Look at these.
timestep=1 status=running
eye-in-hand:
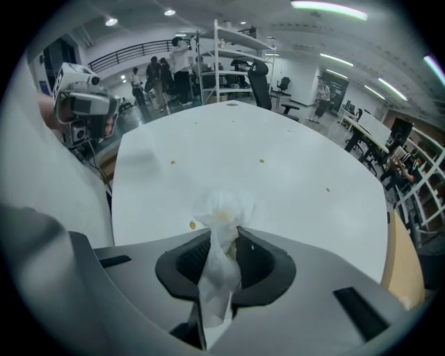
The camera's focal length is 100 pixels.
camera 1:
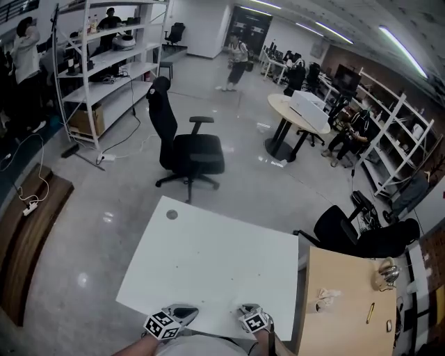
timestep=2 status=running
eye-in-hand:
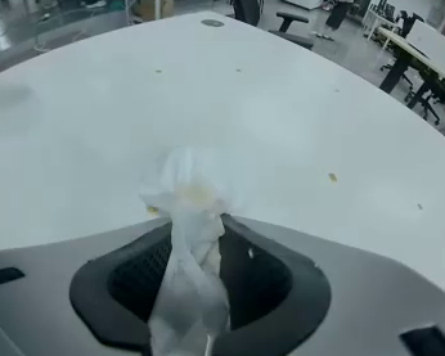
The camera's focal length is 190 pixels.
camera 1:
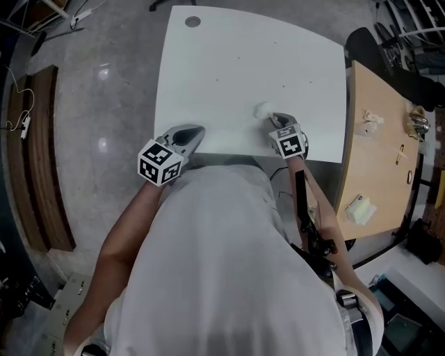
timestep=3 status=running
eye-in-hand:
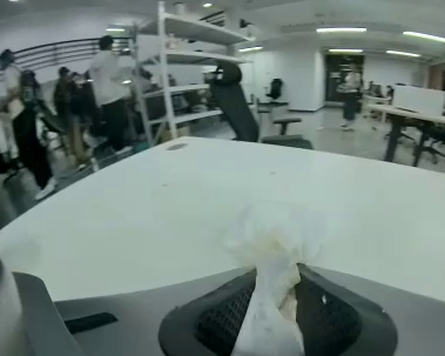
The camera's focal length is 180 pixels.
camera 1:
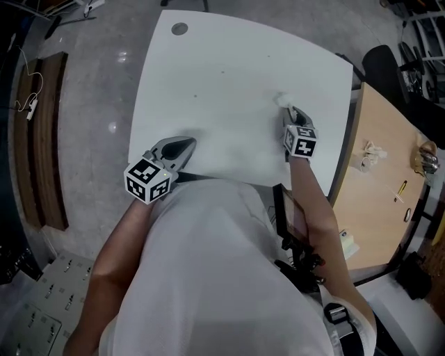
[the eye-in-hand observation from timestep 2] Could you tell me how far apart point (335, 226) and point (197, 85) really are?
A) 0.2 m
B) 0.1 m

A

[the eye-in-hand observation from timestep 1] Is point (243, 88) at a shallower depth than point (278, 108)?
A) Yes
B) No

A

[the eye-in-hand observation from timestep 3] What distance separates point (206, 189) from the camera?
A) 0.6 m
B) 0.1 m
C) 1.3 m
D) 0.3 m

D

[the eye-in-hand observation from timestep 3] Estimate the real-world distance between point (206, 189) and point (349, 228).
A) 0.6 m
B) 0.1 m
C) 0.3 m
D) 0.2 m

D

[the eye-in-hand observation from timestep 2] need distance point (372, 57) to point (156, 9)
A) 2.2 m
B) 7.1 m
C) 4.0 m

C

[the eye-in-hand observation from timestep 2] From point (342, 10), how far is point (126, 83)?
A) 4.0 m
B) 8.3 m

A

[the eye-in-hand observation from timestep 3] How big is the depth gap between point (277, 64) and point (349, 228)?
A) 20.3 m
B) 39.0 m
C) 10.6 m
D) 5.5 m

D

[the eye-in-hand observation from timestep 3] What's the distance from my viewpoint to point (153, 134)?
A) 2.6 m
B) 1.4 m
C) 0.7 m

A

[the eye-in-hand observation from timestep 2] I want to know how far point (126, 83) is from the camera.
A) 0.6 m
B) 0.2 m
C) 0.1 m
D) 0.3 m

B

